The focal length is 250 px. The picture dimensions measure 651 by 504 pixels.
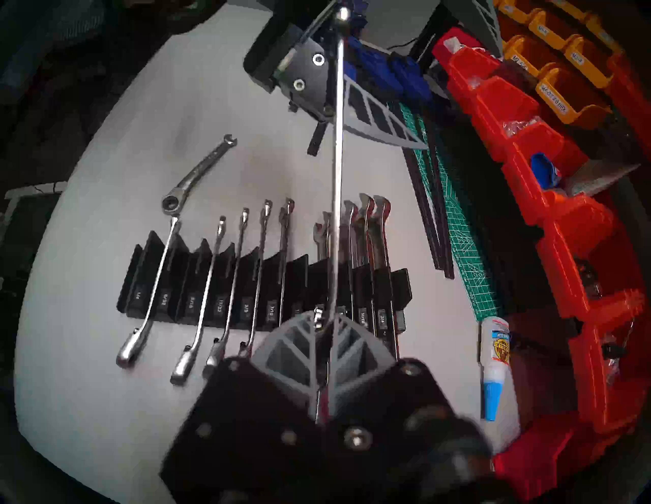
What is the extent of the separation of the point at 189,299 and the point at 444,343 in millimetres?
237

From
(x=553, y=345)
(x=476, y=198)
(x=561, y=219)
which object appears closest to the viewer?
(x=561, y=219)

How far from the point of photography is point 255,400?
62 mm

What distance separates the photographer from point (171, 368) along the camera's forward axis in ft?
0.52

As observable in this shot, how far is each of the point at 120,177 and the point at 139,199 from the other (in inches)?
1.39

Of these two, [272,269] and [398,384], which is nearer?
[398,384]

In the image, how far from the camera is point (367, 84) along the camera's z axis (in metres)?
0.39

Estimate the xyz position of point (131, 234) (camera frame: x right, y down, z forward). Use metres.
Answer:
(-0.160, -0.013, 0.191)

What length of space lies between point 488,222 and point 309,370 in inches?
15.17

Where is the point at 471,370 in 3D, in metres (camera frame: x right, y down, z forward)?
(0.156, 0.125, 0.235)

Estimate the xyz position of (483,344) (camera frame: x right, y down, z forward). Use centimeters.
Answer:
(17.3, 10.1, 24.3)

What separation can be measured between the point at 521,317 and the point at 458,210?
0.562 feet

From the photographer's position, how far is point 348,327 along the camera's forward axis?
0.326 ft

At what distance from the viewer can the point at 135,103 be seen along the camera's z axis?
0.26 metres

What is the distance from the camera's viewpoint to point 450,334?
24.7 cm

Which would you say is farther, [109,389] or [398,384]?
[109,389]

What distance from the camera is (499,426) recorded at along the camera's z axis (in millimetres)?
213

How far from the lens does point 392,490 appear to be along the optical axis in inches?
1.48

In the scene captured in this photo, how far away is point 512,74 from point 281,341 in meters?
0.44

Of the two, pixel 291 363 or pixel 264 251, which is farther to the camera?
pixel 264 251

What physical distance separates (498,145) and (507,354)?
23.8 cm

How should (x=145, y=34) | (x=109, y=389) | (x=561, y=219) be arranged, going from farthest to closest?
(x=145, y=34) > (x=561, y=219) > (x=109, y=389)

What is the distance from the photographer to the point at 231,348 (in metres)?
0.18
